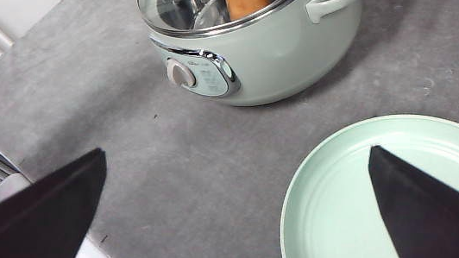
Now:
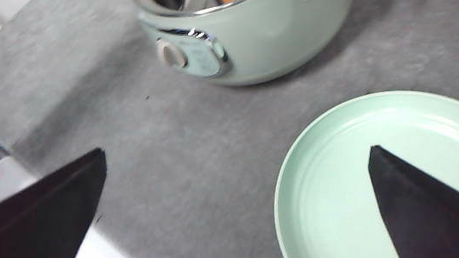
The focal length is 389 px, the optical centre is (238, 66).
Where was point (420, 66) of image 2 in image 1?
[428, 90]
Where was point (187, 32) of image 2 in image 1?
[196, 52]
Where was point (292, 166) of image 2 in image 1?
[299, 188]
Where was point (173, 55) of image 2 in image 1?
[182, 75]
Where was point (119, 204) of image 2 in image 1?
[124, 224]
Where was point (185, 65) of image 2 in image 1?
[194, 84]
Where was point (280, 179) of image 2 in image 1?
[287, 201]
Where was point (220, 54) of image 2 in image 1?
[228, 75]
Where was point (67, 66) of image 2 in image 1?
[77, 83]
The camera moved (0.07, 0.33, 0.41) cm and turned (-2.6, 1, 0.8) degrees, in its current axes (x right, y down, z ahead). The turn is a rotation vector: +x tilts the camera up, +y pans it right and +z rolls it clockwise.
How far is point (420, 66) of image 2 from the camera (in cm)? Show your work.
Same point in image 1: (428, 90)
Lens distortion: small
With the camera's turn undone = (428, 90) rotated by (2.6, -1, -0.8) degrees = (420, 70)
Shift in y = 70 − 66 = 4 px, too small to triangulate
Depth ≈ 39.1 cm
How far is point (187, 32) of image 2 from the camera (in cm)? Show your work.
Same point in image 1: (196, 52)
Lens distortion: small
With the camera's turn undone = (196, 52) rotated by (2.6, -1, -0.8) degrees = (189, 35)
Shift in y = 35 − 32 = 3 px, too small to triangulate
Depth ≈ 37.8 cm
